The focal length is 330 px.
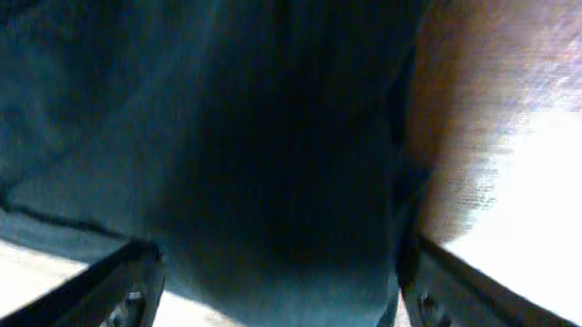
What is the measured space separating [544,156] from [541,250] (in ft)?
0.087

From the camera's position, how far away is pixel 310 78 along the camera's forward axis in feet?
0.261

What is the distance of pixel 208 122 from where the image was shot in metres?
0.092

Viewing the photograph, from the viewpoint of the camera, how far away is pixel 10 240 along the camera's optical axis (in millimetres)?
157

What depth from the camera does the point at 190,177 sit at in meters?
0.100

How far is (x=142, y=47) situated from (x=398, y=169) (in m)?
0.076

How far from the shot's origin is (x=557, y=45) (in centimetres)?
6.9

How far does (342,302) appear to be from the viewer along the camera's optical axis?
8.9 cm

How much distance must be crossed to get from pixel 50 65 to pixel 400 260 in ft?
0.400

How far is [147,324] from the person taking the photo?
0.280 ft

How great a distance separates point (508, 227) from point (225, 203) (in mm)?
76

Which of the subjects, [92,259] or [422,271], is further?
[92,259]

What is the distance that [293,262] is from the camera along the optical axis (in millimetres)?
91

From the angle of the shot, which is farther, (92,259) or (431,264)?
(92,259)

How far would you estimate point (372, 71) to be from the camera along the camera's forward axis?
77 millimetres

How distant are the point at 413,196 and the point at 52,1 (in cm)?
11.2

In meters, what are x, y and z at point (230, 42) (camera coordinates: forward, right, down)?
(0.080, -0.015, -0.029)

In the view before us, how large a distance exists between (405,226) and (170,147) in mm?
72

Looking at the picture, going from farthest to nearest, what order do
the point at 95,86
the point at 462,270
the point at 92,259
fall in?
1. the point at 92,259
2. the point at 95,86
3. the point at 462,270

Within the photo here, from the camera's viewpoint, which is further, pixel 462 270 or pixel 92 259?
pixel 92 259

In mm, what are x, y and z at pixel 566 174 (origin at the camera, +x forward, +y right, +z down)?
(78, 63, 2)

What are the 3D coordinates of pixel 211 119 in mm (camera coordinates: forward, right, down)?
(91, -22, -12)

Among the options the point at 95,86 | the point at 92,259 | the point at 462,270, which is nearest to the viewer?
the point at 462,270
